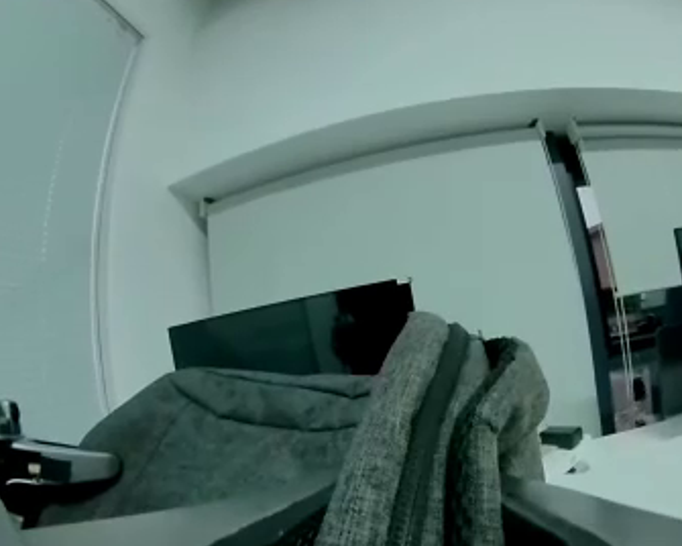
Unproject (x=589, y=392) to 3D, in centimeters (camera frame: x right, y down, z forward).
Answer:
(71.7, 33.6, 66.2)

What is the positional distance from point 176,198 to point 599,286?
1.534 meters

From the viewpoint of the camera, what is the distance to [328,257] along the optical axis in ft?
3.346

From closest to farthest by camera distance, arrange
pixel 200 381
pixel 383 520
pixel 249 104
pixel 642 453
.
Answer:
pixel 383 520, pixel 200 381, pixel 642 453, pixel 249 104

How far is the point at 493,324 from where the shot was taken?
805mm

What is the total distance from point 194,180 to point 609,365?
1.565m

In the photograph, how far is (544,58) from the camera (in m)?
0.772

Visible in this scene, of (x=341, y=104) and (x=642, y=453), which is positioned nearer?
(x=642, y=453)

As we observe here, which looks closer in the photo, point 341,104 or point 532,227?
point 532,227

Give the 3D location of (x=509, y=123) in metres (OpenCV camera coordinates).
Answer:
(0.537, -0.528, 0.902)

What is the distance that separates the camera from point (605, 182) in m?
0.807

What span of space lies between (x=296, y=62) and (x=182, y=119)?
497mm

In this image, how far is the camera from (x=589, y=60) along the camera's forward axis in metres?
0.723

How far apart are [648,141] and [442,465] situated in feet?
4.649

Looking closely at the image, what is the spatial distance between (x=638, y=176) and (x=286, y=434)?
4.266 feet

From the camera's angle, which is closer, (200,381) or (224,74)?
(200,381)

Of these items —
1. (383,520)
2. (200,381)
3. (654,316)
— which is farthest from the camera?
(654,316)

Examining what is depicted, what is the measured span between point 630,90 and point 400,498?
126.9 centimetres

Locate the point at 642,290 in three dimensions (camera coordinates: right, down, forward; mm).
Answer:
(957, 19, 695)

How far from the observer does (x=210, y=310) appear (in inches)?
45.25

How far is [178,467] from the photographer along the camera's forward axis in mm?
237

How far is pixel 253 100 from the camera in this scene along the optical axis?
107.6 cm

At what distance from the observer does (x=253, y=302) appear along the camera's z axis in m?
1.086
